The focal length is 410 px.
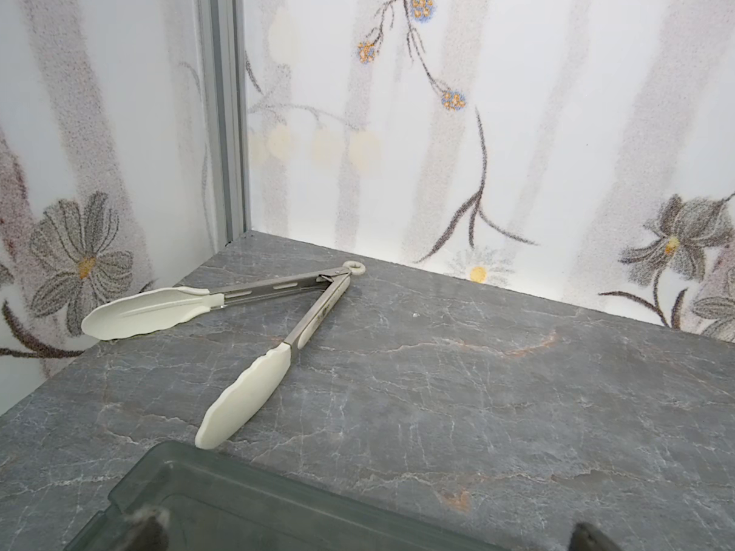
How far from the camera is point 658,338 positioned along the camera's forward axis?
41.0cm

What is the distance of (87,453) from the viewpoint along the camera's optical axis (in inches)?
9.11

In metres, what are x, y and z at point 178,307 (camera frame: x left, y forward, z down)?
(0.155, 0.331, 0.026)

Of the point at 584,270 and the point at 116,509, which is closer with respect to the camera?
the point at 116,509

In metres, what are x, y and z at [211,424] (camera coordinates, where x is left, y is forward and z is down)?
(0.089, 0.227, 0.080)

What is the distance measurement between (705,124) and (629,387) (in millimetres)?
249

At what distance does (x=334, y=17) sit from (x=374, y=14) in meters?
0.041

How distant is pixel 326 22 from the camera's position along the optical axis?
435mm

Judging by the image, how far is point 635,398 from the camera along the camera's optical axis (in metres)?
0.328

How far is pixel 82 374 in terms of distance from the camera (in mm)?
283

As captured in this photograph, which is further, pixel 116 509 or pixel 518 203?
pixel 518 203

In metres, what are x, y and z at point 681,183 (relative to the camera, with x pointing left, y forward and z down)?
(-0.315, 0.420, -0.084)

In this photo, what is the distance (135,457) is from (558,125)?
0.453 m

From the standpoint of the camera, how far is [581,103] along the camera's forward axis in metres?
0.415

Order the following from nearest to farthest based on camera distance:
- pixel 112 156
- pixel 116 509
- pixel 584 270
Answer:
1. pixel 116 509
2. pixel 112 156
3. pixel 584 270

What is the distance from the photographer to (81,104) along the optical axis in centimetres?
31.7

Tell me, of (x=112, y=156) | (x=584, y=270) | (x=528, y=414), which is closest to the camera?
(x=528, y=414)

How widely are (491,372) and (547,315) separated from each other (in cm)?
12.7

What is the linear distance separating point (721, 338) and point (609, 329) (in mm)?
162

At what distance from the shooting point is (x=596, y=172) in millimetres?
434

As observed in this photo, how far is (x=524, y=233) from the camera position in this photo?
1.550 ft

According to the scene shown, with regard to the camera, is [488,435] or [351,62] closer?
[488,435]

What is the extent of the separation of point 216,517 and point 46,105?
0.286 meters
